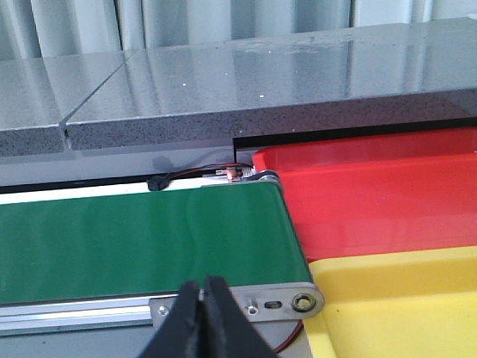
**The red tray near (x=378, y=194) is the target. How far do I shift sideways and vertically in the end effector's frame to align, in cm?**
20.8 centimetres right, 10.4 centimetres down.

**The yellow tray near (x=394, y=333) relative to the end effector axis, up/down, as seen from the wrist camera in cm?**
13.8 centimetres down.

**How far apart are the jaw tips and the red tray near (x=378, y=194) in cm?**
44.5 centimetres.

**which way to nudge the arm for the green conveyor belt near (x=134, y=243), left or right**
Left.

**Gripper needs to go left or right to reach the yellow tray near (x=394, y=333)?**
Right.

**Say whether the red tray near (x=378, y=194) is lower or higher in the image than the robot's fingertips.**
Higher.

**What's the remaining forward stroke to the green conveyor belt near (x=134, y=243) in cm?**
21.0 centimetres.

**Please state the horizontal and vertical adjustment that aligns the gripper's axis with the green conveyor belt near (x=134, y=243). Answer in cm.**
5.7 centimetres left, 8.5 centimetres down.

